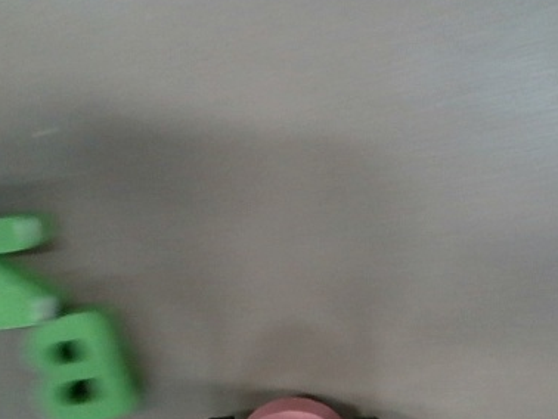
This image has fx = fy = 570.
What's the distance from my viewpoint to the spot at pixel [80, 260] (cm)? Approximately 16.2 cm
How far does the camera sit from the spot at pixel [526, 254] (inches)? Approximately 5.9 in
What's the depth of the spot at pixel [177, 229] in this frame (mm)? Approximately 158 mm
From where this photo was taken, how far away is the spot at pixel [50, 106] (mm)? Approximately 157 mm
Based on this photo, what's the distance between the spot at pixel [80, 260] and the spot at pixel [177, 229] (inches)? Approximately 1.1 in
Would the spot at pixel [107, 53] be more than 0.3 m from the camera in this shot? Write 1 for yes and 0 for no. 0
